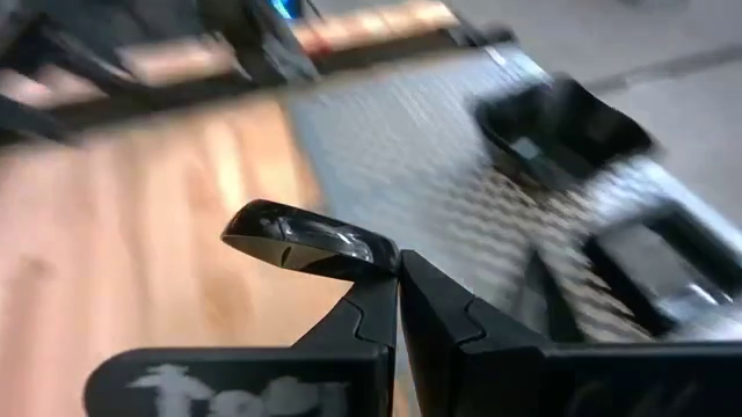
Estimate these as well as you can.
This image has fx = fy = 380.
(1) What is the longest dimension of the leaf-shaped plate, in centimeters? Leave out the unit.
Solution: 4.5
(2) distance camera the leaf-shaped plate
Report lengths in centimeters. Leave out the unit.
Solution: 9.5
